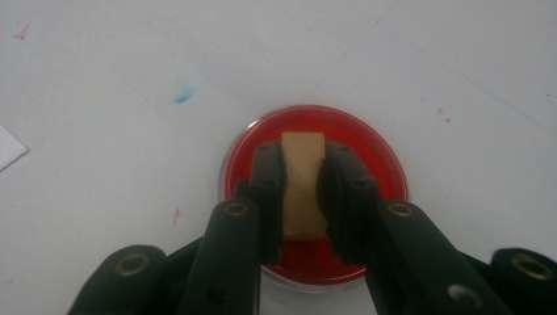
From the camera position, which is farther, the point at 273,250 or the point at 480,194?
the point at 480,194

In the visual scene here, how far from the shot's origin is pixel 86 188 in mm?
123

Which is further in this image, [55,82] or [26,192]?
[55,82]

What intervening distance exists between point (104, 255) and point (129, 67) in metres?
0.09

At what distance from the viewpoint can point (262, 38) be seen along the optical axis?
16.4cm

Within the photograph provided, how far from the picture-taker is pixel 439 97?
159mm

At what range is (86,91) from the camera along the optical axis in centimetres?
14.1

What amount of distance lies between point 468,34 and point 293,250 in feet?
0.59

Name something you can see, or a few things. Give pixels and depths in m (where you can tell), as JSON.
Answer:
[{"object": "round red dish", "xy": [367, 158]}, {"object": "tan wooden block", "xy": [302, 183], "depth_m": 0.098}]

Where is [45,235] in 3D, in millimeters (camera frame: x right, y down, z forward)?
(-94, 31, 114)

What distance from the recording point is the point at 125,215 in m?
0.12

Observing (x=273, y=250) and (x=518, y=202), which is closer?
(x=273, y=250)

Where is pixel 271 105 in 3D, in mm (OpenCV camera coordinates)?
(-3, -27, 148)

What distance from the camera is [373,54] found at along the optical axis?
0.550ft

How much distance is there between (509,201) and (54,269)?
0.667ft

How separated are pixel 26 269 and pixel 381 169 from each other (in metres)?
0.15

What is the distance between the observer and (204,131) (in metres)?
0.14

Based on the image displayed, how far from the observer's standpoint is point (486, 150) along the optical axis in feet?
0.49
